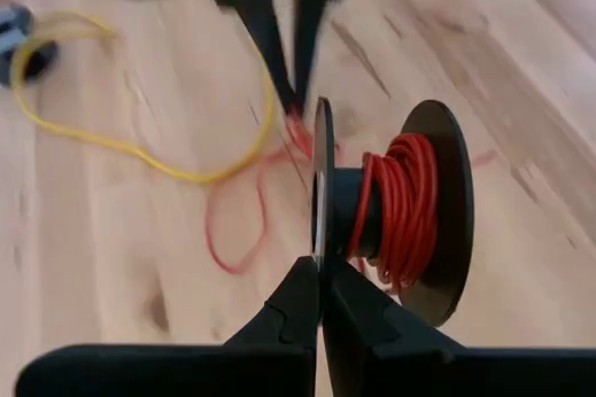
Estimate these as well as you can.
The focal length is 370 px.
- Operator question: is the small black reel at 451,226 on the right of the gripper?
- Yes
